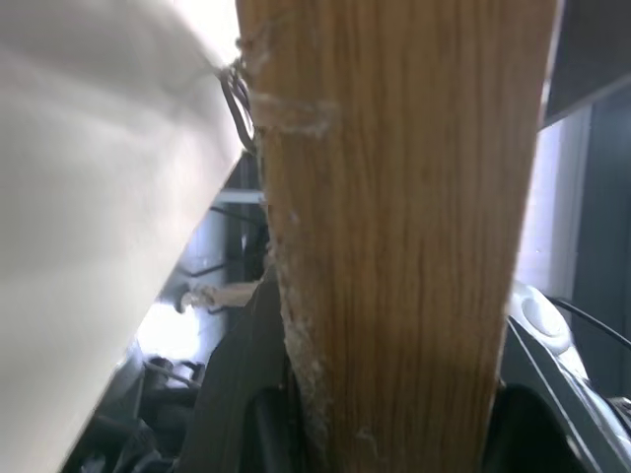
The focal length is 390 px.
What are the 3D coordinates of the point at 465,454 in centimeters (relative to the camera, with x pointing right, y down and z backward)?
(2.4, 3.4, -6.1)

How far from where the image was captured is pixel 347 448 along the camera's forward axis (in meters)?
0.060

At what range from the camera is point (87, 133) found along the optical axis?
13.4 cm

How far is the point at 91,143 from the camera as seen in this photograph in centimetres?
13.7

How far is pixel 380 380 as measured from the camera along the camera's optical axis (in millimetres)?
58

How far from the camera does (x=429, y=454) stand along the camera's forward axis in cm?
6.1

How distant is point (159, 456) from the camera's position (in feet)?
0.940

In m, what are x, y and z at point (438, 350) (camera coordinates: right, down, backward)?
(0.018, 0.016, -0.056)

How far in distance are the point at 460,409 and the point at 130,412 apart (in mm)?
329

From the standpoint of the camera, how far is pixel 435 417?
5.9 centimetres

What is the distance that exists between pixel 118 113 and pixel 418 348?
0.147m

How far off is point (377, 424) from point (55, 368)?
124mm

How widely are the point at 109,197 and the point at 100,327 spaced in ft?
0.170

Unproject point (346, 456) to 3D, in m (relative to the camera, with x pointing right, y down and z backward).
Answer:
(0.005, 0.034, -0.061)

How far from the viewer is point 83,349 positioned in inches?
5.70

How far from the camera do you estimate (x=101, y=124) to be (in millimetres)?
141
